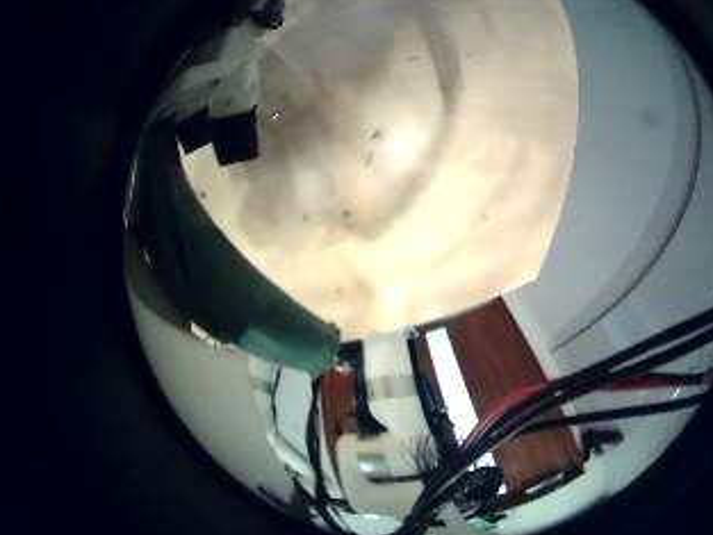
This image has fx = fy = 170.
Tell me how far it is between the point at 374,201 and the point at 500,103. Answer in cm.
14.0

Tell me how far it is between the point at 447,260 and the point at 283,265. Answer in cm.
20.4

Tell me how far it is between the point at 515,155 and the point at 315,103. Answer in cm.
17.9

Tell me the distance from the viewpoint to the point at 315,103. Answer in cm.
9.5

Which of the point at 402,283 or the point at 374,201 is the shorter distance from the camera?
point at 374,201

How far away from the viewer does the point at 447,260 sit? Answer in cm.
18.9

